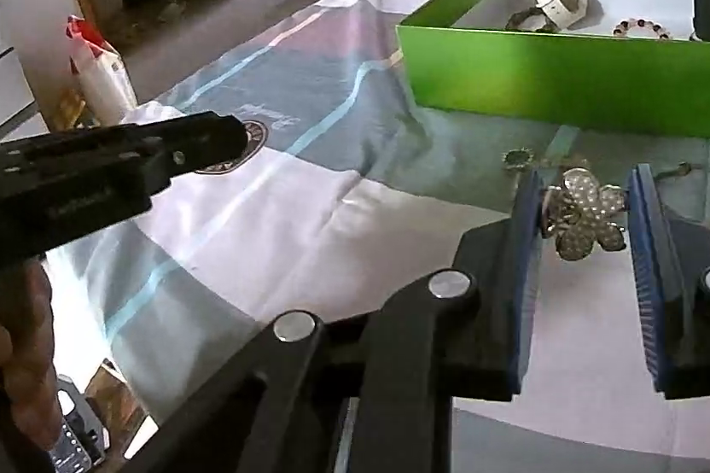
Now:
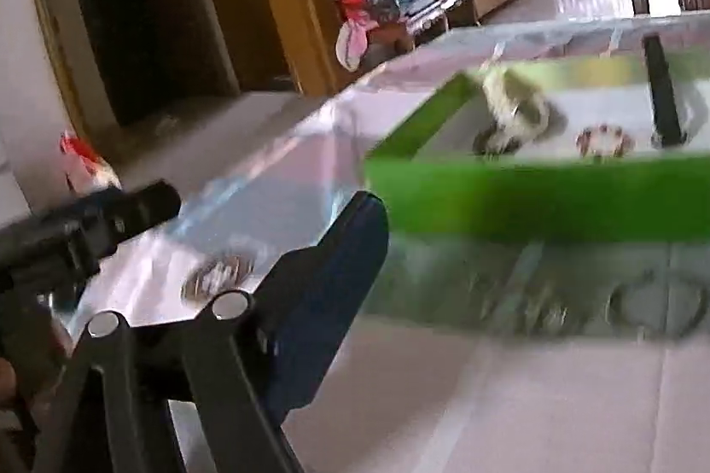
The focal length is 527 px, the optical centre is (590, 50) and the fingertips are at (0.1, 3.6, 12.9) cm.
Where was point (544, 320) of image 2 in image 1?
[580, 198]
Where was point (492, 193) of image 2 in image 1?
[529, 67]
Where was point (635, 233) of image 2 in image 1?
[672, 125]
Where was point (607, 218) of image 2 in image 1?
[645, 107]
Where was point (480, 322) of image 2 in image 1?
[513, 195]
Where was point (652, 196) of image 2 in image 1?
[692, 89]
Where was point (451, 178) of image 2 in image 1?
[488, 48]
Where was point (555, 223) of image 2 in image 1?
[591, 106]
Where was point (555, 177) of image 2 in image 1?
[595, 58]
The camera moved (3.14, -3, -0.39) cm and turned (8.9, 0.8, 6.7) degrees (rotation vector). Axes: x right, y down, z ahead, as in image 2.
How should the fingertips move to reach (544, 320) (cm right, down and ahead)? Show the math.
In image 1: (580, 198)
Lens distortion: too large to triangulate
Depth by eye ≈ 29.8 cm
Right of the camera ≈ -2.8 cm
Down from the camera ≈ 16.9 cm
Offset = (right, down, depth) - fingertips = (-2.8, 16.9, 29.8) - (0.1, 3.6, 12.9) = (-2.9, 13.3, 16.9) cm
If I closed now, would that point be between the fingertips? no
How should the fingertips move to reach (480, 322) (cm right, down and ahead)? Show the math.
In image 1: (513, 195)
Lens distortion: too large to triangulate
Depth by eye ≈ 30.1 cm
Right of the camera ≈ -7.0 cm
Down from the camera ≈ 17.5 cm
Offset = (right, down, depth) - fingertips = (-7.0, 17.5, 30.1) - (0.1, 3.6, 12.9) = (-7.1, 13.9, 17.2) cm
If I closed now, would that point be between the fingertips? no
